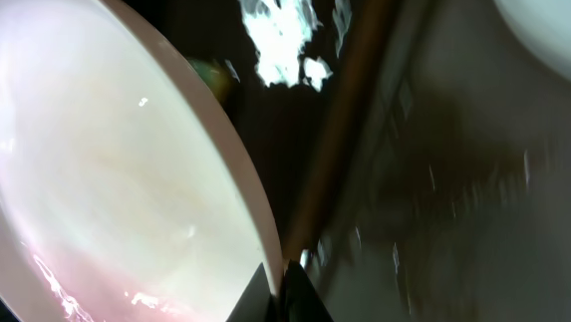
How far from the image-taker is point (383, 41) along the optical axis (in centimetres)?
19.4

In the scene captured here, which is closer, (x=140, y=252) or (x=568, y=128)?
(x=140, y=252)

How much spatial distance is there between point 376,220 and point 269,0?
0.546ft

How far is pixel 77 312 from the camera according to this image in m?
0.136

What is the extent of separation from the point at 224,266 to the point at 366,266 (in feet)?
0.484

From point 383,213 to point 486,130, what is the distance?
0.252ft

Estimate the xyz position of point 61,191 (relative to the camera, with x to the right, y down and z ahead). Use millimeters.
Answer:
(-85, 12, 121)

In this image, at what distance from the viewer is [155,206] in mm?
103

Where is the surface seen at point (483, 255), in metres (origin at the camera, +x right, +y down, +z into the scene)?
(0.114, 0.054, 0.187)

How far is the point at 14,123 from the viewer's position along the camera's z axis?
0.118 metres

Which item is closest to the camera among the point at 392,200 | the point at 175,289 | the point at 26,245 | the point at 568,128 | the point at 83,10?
the point at 83,10

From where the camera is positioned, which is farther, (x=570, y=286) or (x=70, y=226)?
(x=570, y=286)

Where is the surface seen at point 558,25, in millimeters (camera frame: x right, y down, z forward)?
(131, -65, 155)

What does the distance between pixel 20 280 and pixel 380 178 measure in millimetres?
195

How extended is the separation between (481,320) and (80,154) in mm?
226

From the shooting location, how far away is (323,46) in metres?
0.211

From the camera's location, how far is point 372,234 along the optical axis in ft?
0.707

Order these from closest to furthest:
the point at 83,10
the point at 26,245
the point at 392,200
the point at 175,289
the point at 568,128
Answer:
1. the point at 83,10
2. the point at 175,289
3. the point at 26,245
4. the point at 568,128
5. the point at 392,200

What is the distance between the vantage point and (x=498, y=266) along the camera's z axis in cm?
18.5

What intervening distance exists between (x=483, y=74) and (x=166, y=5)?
23.8cm

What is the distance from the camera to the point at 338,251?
0.228 m

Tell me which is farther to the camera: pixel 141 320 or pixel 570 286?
pixel 570 286

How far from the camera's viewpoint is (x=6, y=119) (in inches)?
4.66
